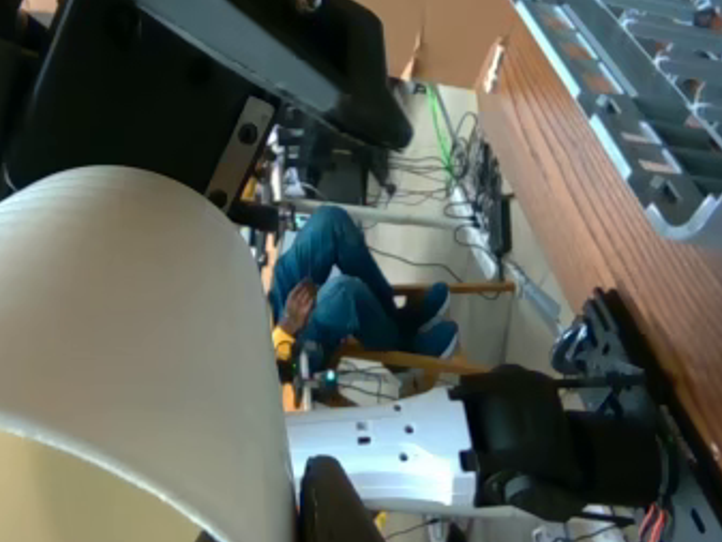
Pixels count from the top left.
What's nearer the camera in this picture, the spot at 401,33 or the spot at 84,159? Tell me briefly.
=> The spot at 84,159, it seems.
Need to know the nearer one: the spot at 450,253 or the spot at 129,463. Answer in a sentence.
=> The nearer one is the spot at 129,463.
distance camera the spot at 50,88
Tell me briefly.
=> Roughly 14.1 cm.
